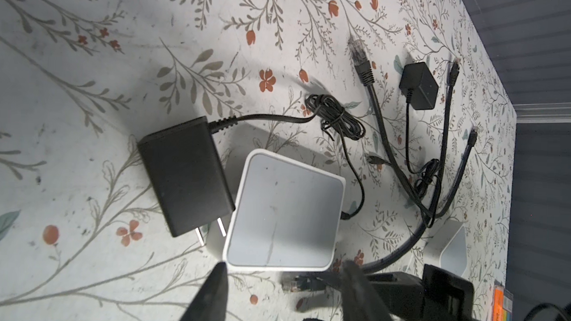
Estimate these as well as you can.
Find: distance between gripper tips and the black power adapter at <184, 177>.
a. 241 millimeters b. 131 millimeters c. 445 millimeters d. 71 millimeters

d. 71 millimeters

